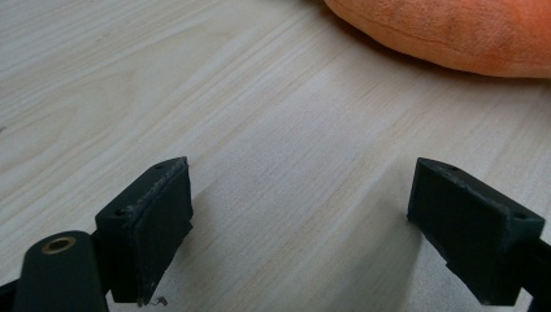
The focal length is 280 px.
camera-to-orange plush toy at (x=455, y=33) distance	11 cm.
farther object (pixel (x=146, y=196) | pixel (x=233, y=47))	Pixel (x=233, y=47).
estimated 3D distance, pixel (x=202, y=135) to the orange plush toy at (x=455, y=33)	11 cm.
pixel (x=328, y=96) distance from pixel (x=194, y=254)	9 cm.
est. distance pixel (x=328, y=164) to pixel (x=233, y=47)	8 cm.
